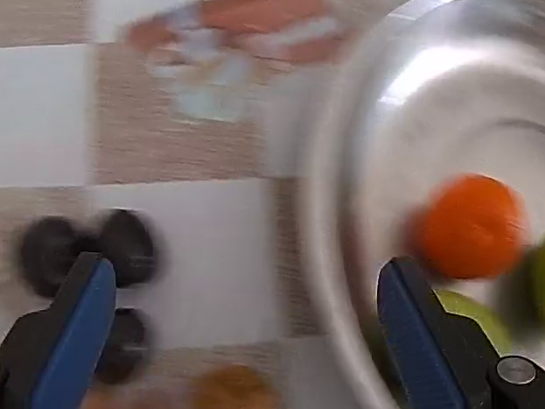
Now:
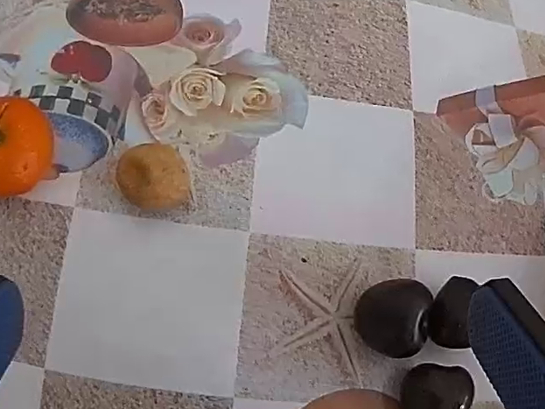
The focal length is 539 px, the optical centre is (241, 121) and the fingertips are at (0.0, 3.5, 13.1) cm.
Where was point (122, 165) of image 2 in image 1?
out of view
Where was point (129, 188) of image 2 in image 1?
out of view
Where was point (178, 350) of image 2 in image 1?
out of view
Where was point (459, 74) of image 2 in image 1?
out of view
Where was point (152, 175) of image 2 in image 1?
out of view
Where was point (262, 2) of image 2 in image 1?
out of view
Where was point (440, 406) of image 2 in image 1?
[108, 353]
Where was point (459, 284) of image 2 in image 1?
[123, 217]
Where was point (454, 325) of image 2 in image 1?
[124, 262]
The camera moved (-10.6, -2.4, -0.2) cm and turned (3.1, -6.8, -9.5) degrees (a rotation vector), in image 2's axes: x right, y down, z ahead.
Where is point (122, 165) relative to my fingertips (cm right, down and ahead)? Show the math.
In image 1: out of view, so can't triangulate
Estimated depth ≈ 18.7 cm
Right of the camera = (x - centre x) · depth / focal length = (122 - 241) · 18.7 / 539 = -4.1 cm
Down from the camera = (y - centre y) · depth / focal length = (165 - 121) · 18.7 / 539 = 1.5 cm
Offset = (right, down, depth) - fingertips = (-4.1, 1.5, 18.7) - (0.0, 3.5, 13.1) = (-4.1, -2.0, 5.6) cm
Would the fingertips close on that exact spot? no
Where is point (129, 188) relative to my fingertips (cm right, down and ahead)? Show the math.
In image 1: out of view, so can't triangulate
Estimated depth ≈ 18.4 cm
Right of the camera = (x - centre x) · depth / focal length = (129 - 241) · 18.4 / 539 = -3.8 cm
Down from the camera = (y - centre y) · depth / focal length = (188 - 121) · 18.4 / 539 = 2.3 cm
Offset = (right, down, depth) - fingertips = (-3.8, 2.3, 18.4) - (0.0, 3.5, 13.1) = (-3.8, -1.2, 5.3) cm
Would the fingertips close on that exact spot? no
